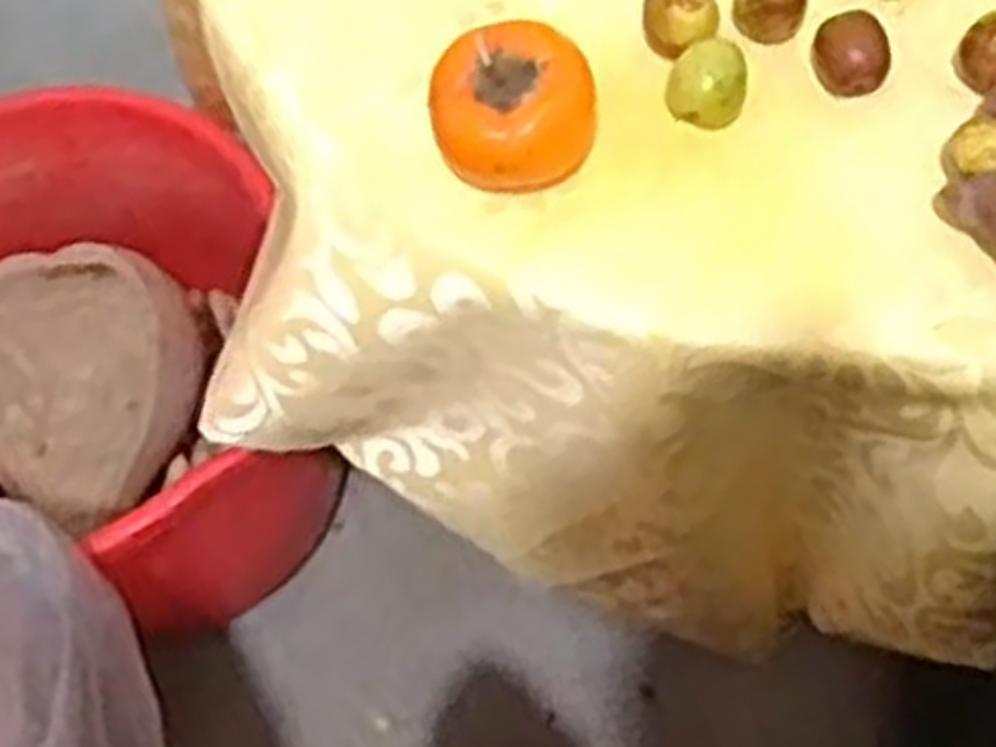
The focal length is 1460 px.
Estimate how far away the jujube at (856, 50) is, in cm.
56.1
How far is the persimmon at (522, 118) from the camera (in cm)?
53.3
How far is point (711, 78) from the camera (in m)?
0.539
